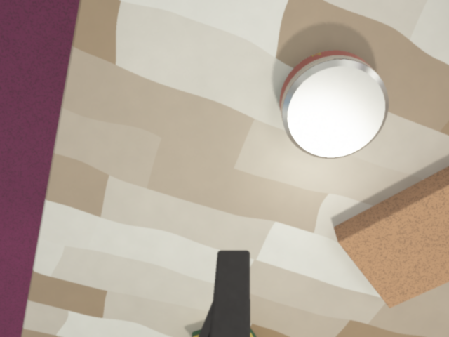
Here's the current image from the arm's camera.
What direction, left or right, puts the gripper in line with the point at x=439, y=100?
I'd say right.
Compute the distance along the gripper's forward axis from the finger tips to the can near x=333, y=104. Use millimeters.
The can near x=333, y=104 is 203mm ahead.
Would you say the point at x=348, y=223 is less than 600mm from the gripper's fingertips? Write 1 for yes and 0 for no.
1
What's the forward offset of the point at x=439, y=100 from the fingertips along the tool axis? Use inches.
About 9.4in, forward only.
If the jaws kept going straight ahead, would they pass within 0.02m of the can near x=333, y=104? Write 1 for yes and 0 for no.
0
